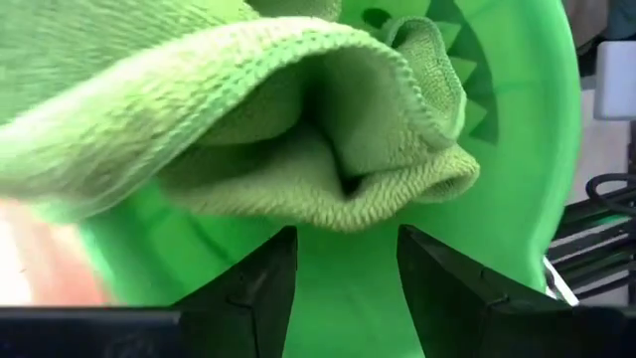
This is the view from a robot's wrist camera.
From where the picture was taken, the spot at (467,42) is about 13.3 centimeters away.
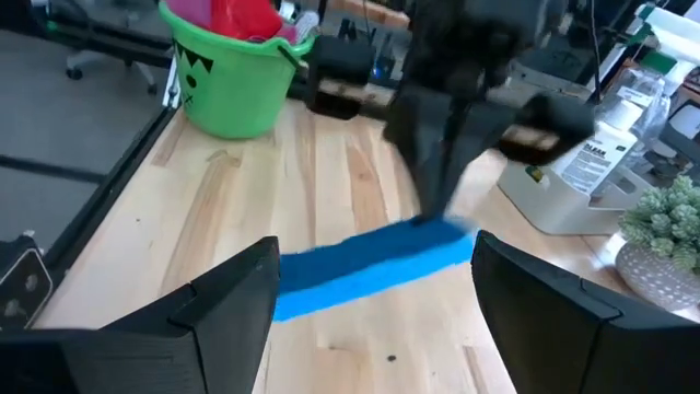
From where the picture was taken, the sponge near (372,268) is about 18.1 centimeters away.
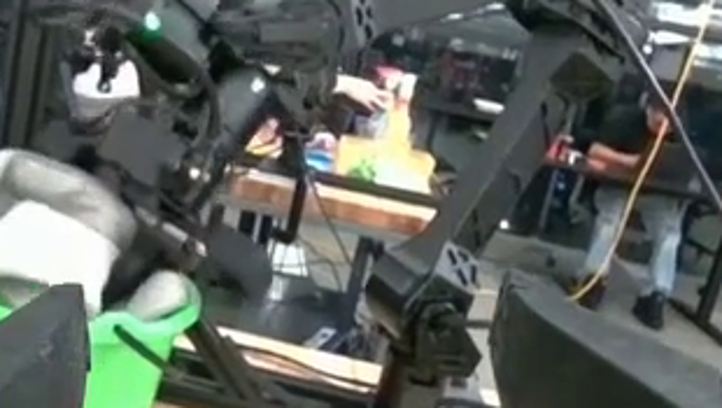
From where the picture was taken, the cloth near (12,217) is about 43.3 centimeters away.
